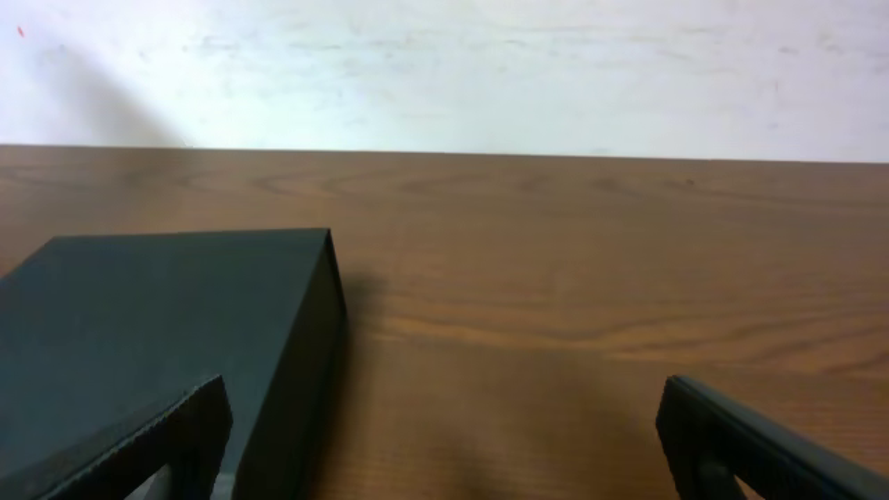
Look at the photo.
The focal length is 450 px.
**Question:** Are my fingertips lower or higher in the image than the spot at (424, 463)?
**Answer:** Higher.

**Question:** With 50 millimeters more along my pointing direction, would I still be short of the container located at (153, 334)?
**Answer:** Yes.

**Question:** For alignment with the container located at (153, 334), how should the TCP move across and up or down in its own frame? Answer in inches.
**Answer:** Left 6.0 inches / down 2.7 inches.

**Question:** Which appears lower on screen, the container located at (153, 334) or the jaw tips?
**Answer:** The jaw tips.

